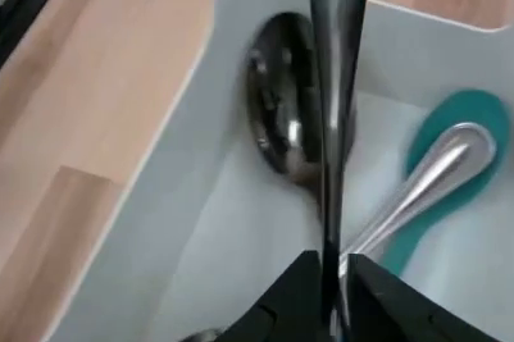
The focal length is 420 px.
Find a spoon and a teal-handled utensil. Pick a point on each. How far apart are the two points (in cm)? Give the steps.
Spoon: pixel (276, 95), depth ≈ 16.3 cm
Teal-handled utensil: pixel (480, 106), depth ≈ 17.0 cm
Difference across the image ≈ 8.3 cm
Depth difference = 17.0 - 16.3 = 0.7 cm
Distance = √(difference across the image² + depth difference²) = √(8.3² + 0.7²) = 8.3 cm
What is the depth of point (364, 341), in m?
0.08
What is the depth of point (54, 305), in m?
0.17
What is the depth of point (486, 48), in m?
0.15
